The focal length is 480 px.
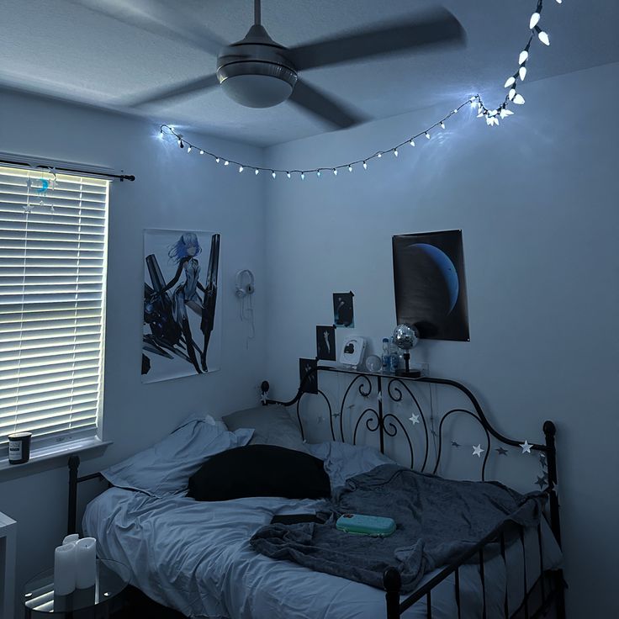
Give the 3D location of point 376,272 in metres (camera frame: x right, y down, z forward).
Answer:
(0.45, -0.25, 3.26)

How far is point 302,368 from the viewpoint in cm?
368

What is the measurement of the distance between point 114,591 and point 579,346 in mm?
2445

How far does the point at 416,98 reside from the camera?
2.82m

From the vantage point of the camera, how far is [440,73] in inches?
97.2

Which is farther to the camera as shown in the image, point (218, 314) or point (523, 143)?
point (218, 314)

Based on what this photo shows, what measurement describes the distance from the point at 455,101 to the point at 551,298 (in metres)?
1.28

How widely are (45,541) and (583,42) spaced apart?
3.66 m

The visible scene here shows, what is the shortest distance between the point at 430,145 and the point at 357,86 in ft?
2.10

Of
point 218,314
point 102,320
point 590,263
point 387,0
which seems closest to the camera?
point 387,0

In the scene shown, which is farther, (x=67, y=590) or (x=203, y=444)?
(x=203, y=444)

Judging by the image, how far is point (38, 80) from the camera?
2.46 m

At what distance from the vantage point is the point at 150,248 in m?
3.15

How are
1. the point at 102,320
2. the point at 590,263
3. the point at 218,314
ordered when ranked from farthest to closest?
the point at 218,314 → the point at 102,320 → the point at 590,263

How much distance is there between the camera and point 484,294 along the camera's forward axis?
9.10 feet

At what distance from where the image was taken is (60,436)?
276 centimetres

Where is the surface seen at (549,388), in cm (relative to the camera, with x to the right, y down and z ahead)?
(126, 41, 255)

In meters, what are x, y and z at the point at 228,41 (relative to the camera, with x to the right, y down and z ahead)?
(-0.35, -1.16, 2.09)

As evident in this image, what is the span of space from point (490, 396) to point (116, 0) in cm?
256

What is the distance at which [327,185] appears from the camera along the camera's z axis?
3520mm

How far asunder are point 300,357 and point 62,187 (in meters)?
1.95

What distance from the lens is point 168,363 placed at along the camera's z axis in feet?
10.6

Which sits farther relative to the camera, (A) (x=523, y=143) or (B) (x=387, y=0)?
(A) (x=523, y=143)
